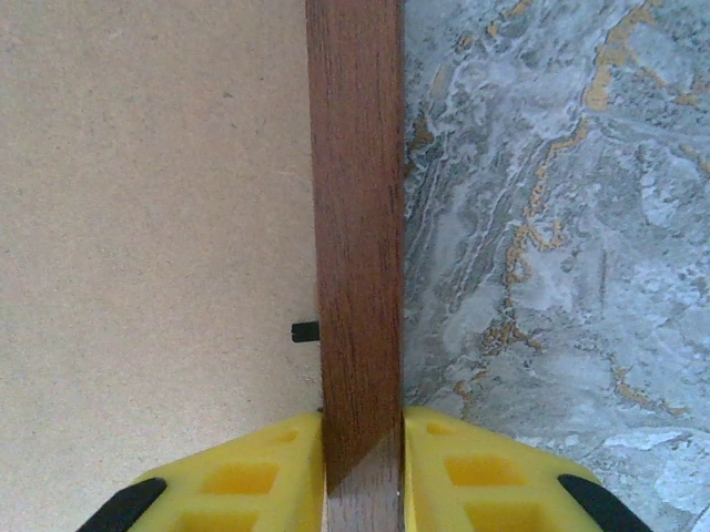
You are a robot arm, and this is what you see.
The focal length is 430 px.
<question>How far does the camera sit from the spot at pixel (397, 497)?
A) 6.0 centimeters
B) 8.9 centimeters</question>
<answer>B</answer>
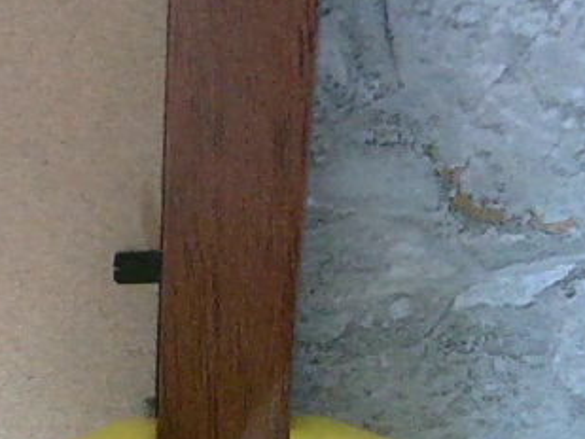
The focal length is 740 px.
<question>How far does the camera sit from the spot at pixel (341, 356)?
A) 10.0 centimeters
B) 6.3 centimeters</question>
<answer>A</answer>
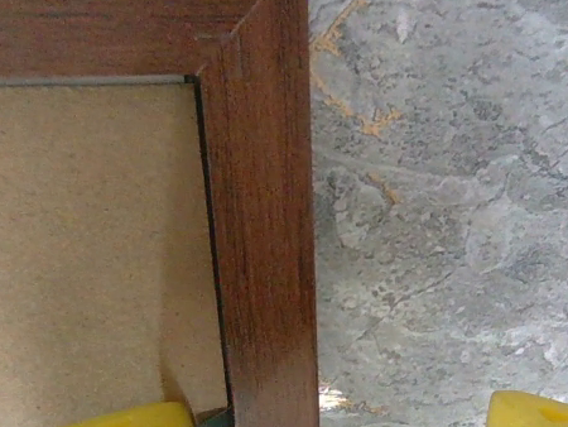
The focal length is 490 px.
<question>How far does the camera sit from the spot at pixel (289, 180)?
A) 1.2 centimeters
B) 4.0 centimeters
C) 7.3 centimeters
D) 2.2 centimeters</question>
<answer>C</answer>
